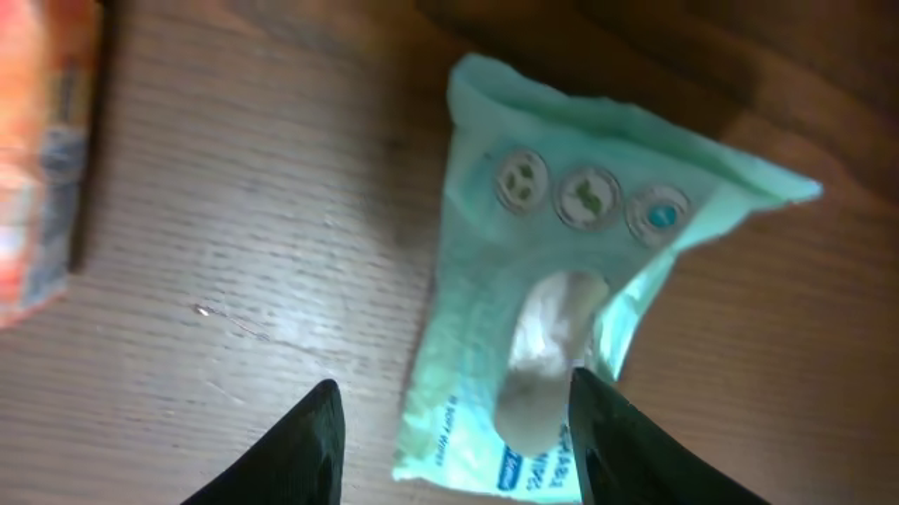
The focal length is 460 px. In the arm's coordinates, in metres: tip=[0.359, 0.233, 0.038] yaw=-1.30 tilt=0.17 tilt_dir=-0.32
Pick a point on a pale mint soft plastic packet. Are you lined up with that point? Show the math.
Pale mint soft plastic packet: at (547, 281)
Going straight down, the gripper lands at: (430, 319)
Error right in the picture ≈ 0.027 m
Error up in the picture ≈ 0.022 m
Picture right, in the arm's axes = (cos(yaw), sin(yaw)) = (cos(-1.30), sin(-1.30)) = (0.267, -0.964)
Picture up, in the arm's axes = (-sin(yaw), cos(yaw)) = (0.964, 0.267)
Move = error right * picture right + error up * picture up = 0.027 * (0.267, -0.964) + 0.022 * (0.964, 0.267) = (0.028, -0.020) m
New position = tip + move = (0.359, 0.233) + (0.028, -0.020) = (0.387, 0.213) m
Distance to move = sqrt(0.028^2 + (-0.020)^2) = 0.034 m
Lined up (within 0.02 m)? 0.034 >= 0.02, so no
